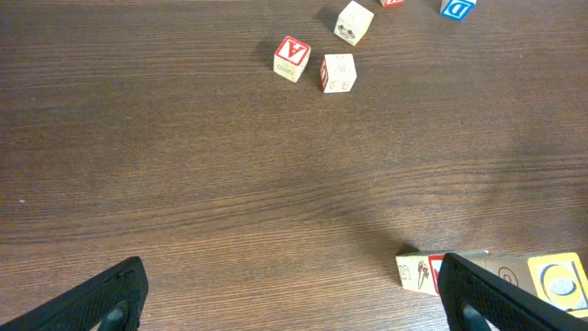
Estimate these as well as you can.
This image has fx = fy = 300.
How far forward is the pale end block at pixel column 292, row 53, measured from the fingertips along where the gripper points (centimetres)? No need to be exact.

The pale end block at pixel column 292, row 53: 26 centimeters.

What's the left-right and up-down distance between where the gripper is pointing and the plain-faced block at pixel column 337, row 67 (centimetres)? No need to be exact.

Go 5 centimeters right and 3 centimeters up.

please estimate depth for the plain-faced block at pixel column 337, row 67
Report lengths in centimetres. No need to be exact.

The depth is 31 centimeters.

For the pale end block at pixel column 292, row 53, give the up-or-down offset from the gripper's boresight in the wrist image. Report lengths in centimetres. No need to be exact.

Roughly 4 centimeters up.

